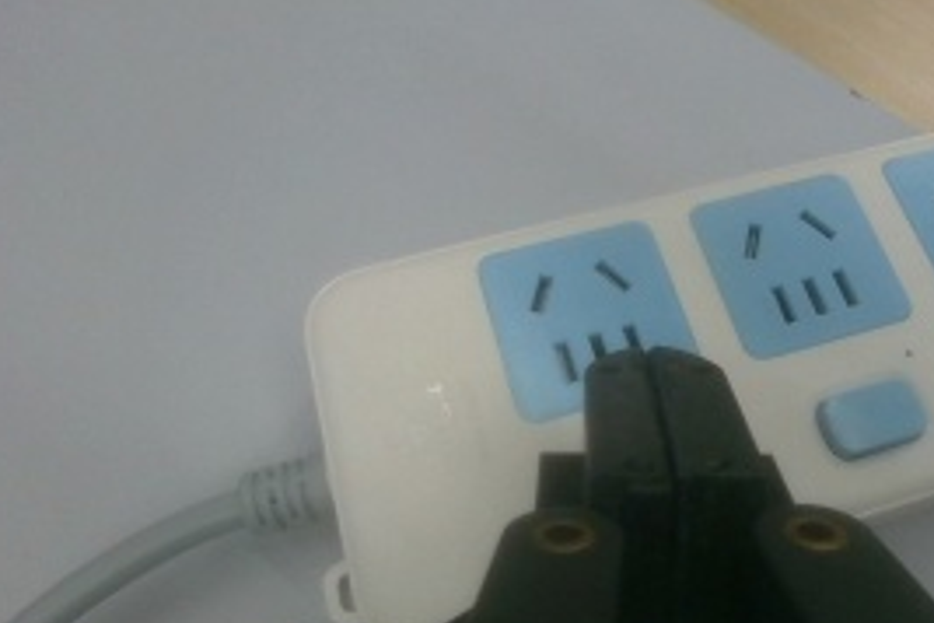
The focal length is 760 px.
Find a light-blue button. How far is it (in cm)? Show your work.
Location: (872, 418)
Edge pixels: (824, 434), (921, 402)
Span in pixels = √((921 - 824)² + (434 - 402)²) = 102 px
Real span ≈ 1.9 cm
Distance = focal length · real span / span in pixels = 760 · 1.9 / 102 = 14.2 cm
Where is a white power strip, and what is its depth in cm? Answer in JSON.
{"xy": [928, 292], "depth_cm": 14.5}
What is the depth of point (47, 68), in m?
0.196
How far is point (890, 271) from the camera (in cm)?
14.6
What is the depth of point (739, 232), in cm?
14.8
